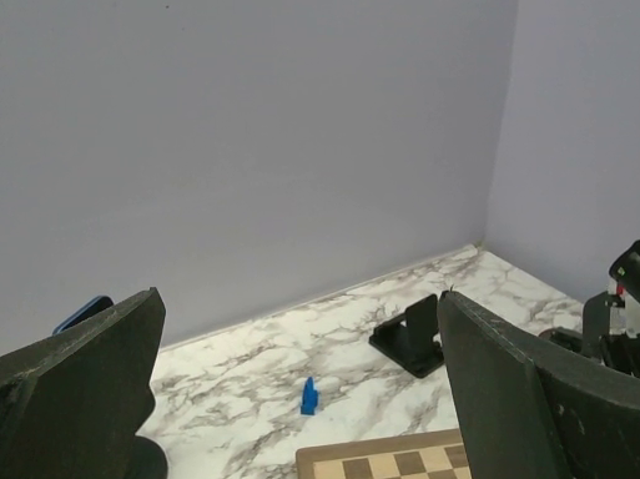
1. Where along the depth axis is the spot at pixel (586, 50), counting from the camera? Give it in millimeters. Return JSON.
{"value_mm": 794}
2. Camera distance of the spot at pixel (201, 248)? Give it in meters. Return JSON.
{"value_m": 0.754}
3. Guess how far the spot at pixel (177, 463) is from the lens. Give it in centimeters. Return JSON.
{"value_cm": 59.2}
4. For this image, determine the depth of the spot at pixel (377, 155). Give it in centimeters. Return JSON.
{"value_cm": 85.2}
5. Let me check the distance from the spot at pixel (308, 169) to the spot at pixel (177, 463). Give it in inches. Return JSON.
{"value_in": 18.3}
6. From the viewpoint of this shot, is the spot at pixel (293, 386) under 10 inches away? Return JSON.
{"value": false}
